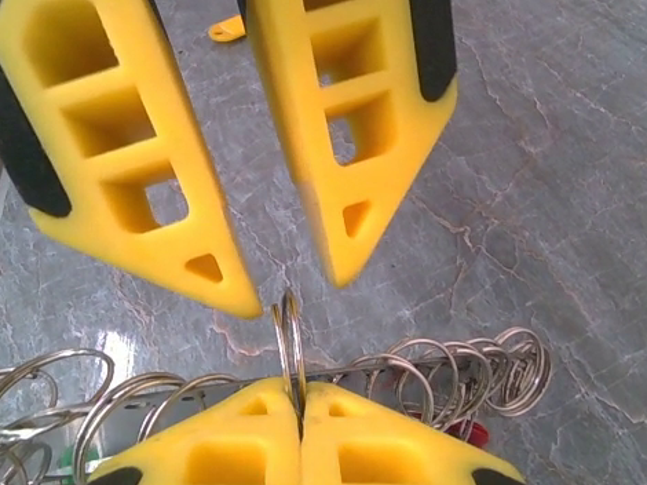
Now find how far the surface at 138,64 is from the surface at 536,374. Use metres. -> 0.196 metres
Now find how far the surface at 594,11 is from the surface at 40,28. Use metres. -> 0.375 metres
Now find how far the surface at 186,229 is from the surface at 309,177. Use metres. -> 0.021 metres
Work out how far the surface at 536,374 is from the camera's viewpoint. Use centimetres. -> 21.6 centimetres
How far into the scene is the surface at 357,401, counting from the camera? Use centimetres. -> 8.4 centimetres
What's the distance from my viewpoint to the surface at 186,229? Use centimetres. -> 8.2 centimetres
